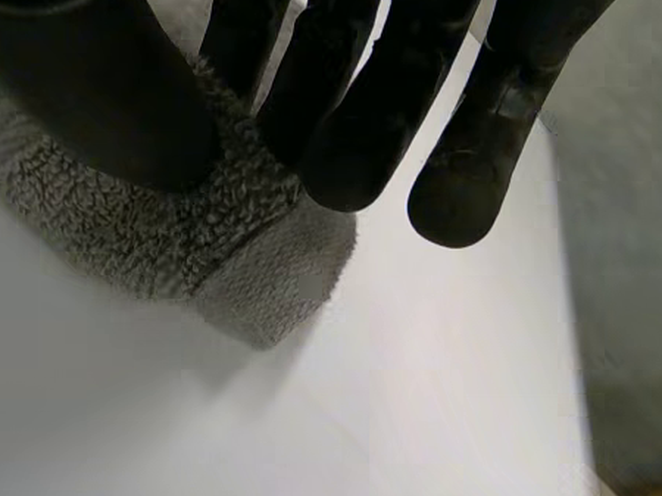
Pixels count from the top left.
What's the depth of pixel 627,423 in this frame?
Answer:
Estimated at 82.7 centimetres.
In this picture, how far from the camera is pixel 561,140?
Answer:
Around 65.4 centimetres.
Depth of pixel 598,315 from the viewer?
Answer:
Approximately 75.6 centimetres.
Depth to pixel 633,452, please.
Answer:
Roughly 85.5 centimetres from the viewpoint.
How far into the scene is pixel 640,395, counting from the camera?
Answer:
79.9 centimetres or so.
How far off is pixel 650,150 from whoever took this picture?
Answer:
63.6 centimetres.
Estimate the distance between the camera and pixel 577,91.
Answer:
That's 62.4 centimetres.
